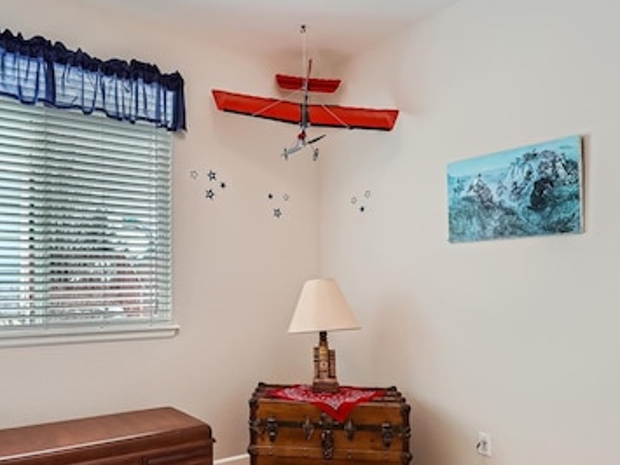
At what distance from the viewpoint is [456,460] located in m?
3.03

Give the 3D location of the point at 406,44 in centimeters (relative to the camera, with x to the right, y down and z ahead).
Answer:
(55, -111, 351)

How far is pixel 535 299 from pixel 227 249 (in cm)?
177

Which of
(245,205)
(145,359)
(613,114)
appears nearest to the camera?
(613,114)

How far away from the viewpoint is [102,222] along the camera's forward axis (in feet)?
9.74

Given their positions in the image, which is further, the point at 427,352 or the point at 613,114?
the point at 427,352

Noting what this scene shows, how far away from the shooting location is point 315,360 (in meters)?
3.13

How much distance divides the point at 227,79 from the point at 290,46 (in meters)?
0.46

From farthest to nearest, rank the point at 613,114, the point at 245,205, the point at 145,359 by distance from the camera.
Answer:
1. the point at 245,205
2. the point at 145,359
3. the point at 613,114

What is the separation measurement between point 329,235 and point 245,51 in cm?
134

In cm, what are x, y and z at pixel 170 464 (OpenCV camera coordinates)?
(-64, 107, 238)

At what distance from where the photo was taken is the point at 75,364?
2776 millimetres

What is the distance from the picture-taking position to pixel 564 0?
280 cm

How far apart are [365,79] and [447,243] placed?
1274 millimetres

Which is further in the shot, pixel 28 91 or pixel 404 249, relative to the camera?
pixel 404 249

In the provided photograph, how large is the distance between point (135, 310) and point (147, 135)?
1.03 m

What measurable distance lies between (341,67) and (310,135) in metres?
0.50

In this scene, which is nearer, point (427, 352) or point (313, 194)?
point (427, 352)

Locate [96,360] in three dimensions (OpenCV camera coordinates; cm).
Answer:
(-118, 71, 286)

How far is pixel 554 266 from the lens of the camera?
2725mm

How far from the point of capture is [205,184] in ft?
11.2

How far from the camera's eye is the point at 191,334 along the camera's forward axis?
327 centimetres

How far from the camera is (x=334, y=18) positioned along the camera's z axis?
3.35m
